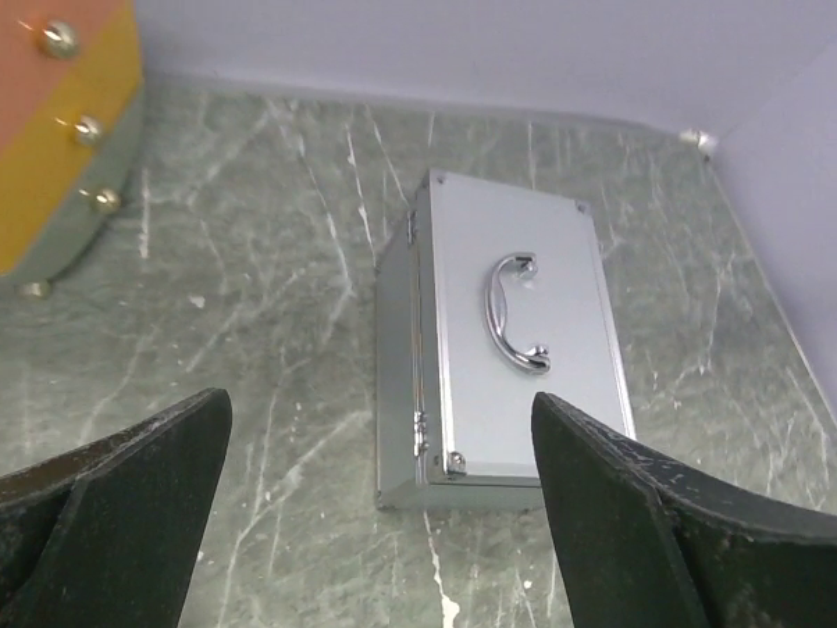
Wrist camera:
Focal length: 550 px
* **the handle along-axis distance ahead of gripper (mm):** 157
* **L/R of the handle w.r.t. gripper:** right
